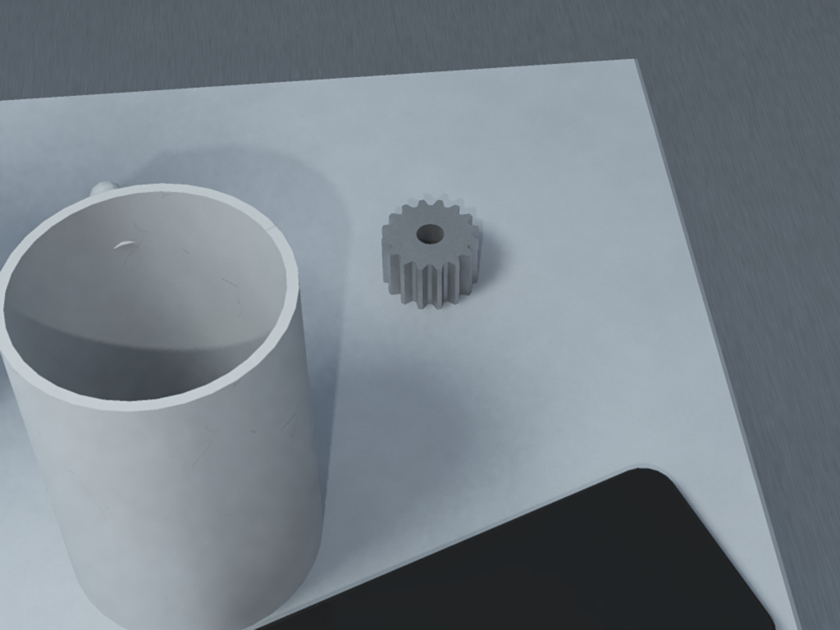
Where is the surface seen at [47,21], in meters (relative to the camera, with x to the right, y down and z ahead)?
(-0.432, -0.340, 1.778)

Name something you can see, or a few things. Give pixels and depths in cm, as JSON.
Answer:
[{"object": "mug", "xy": [194, 463], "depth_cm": 38.1}]

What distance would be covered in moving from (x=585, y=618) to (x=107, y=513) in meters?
0.139

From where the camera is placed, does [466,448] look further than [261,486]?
Yes

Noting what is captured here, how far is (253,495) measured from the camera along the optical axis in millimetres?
403

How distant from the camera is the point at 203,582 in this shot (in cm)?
42.1

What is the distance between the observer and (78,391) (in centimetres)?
44.6

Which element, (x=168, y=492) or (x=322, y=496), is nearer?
(x=168, y=492)

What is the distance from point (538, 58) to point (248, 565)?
136.4 cm

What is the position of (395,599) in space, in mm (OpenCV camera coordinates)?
(-7, 82, 443)

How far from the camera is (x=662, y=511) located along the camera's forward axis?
462 millimetres

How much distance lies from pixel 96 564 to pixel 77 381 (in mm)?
54

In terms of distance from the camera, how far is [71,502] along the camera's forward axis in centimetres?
40.3

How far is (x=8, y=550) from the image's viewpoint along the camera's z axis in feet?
1.523

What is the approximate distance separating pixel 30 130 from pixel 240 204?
0.213m

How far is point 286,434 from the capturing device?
402 millimetres

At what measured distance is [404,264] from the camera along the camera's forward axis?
1.684ft

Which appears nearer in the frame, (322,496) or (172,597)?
(172,597)
